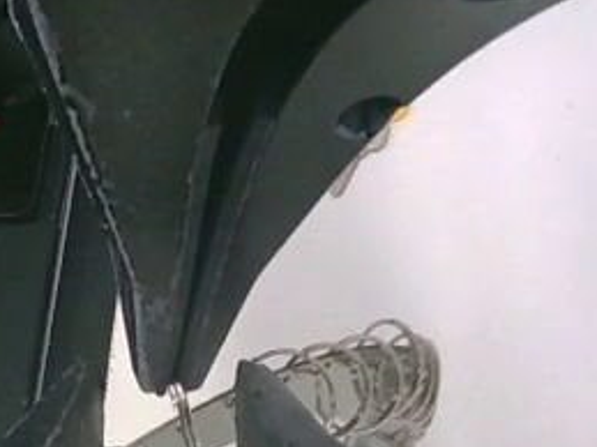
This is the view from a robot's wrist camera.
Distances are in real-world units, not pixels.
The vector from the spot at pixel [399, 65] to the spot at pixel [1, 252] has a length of 38.3 cm.
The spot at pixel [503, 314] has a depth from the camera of 43.3 cm.
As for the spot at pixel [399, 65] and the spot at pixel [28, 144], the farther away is the spot at pixel [28, 144].
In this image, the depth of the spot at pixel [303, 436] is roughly 11.0 cm.
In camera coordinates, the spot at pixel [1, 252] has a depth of 45.3 cm.
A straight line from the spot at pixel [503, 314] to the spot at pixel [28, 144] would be 26.1 cm long.
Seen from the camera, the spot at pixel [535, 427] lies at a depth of 40.3 cm.
